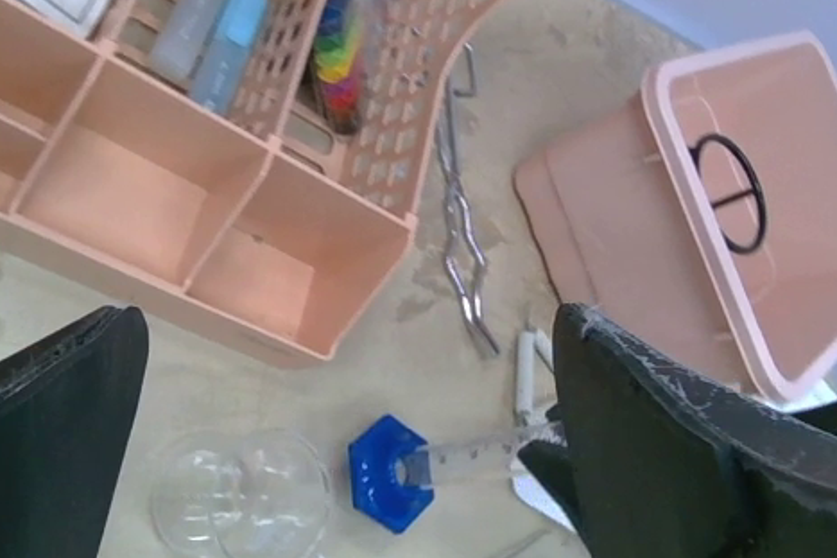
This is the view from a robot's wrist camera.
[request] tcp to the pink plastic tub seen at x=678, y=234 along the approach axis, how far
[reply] Approximately 210 millimetres
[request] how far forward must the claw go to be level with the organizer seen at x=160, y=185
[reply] Approximately 169 millimetres
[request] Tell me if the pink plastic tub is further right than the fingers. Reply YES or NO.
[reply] YES
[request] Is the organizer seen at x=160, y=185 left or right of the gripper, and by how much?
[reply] Left: 100 millimetres
